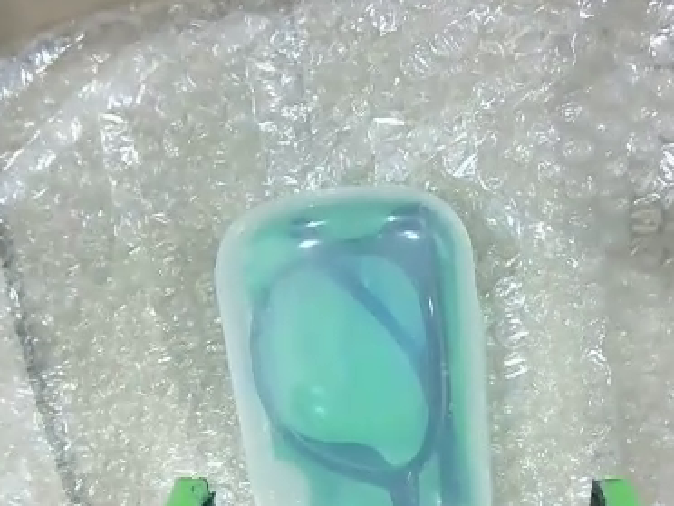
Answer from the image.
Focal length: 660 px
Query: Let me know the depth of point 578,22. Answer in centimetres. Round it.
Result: About 16 centimetres.
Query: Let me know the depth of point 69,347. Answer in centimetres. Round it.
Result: About 18 centimetres.
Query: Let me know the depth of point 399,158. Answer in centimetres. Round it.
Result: About 17 centimetres.
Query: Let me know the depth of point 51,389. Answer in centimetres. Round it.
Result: About 18 centimetres.
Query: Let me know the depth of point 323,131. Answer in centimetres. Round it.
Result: About 17 centimetres.
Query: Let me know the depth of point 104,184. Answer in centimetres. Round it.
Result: About 17 centimetres.
